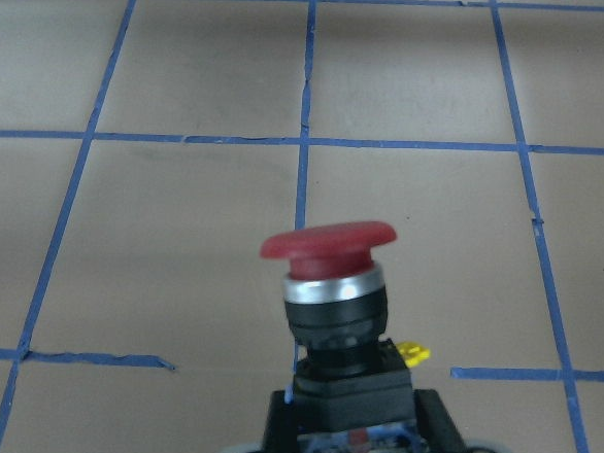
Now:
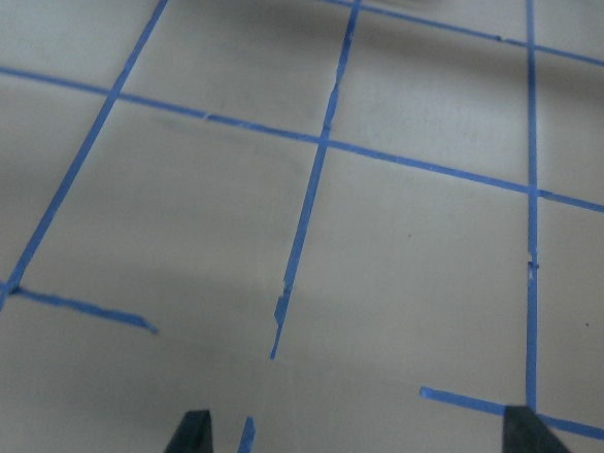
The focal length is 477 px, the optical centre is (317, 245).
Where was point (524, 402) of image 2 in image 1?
[558, 361]
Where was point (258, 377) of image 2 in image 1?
hidden
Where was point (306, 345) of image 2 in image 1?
hidden
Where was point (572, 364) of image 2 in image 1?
[596, 310]
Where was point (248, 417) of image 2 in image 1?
hidden
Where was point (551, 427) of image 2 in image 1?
[597, 381]
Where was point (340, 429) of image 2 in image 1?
hidden
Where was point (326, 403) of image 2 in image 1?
hidden
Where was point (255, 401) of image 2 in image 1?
hidden
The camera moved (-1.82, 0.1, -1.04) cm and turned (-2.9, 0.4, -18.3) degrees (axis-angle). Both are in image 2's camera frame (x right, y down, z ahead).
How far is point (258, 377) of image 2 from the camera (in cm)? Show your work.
Match in image 1: hidden, so can't triangulate
Depth by eye ≈ 40.6 cm
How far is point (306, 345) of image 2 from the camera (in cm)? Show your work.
Match in image 1: hidden, so can't triangulate
Depth by eye ≈ 42.2 cm
